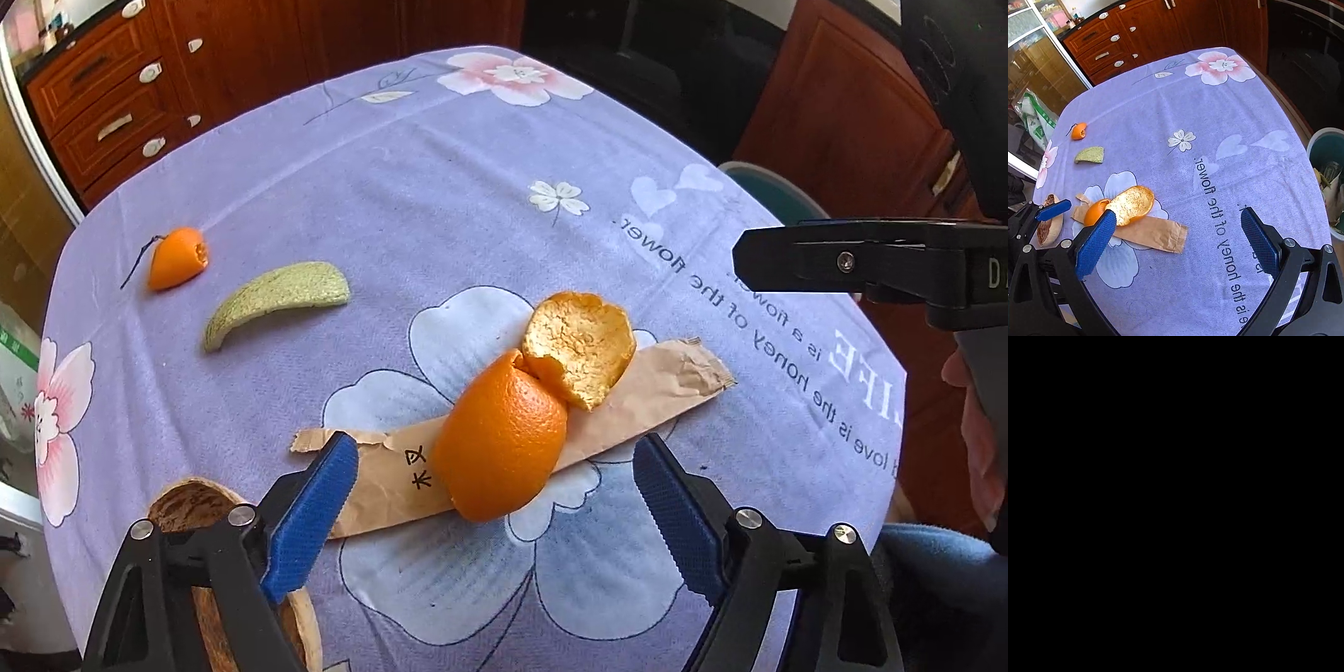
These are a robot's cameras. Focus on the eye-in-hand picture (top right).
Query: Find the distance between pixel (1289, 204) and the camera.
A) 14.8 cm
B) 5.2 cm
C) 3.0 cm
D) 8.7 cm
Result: A
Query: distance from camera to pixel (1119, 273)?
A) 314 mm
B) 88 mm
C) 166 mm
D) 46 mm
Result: C
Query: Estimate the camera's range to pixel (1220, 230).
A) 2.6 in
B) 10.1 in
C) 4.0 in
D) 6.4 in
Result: D
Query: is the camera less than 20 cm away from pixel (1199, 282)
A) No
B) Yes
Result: B
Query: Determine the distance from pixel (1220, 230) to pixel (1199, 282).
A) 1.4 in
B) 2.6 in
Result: B
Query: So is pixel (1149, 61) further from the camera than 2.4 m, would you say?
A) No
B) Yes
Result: A
